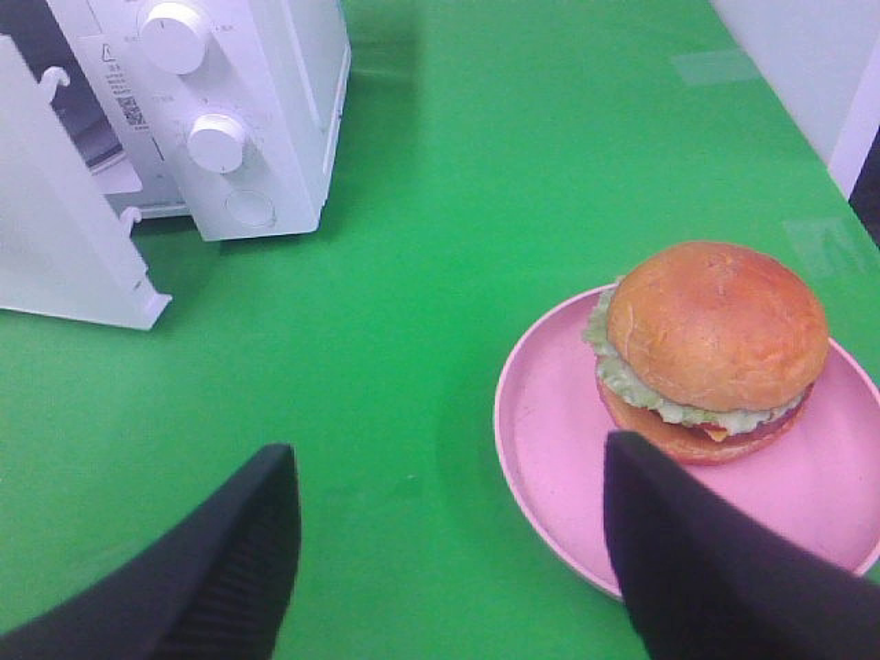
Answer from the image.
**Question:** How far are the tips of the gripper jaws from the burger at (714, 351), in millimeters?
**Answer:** 250 millimetres

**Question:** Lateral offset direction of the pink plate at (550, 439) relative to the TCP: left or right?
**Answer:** right

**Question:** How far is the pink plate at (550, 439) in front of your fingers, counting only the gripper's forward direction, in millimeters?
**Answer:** 247 millimetres

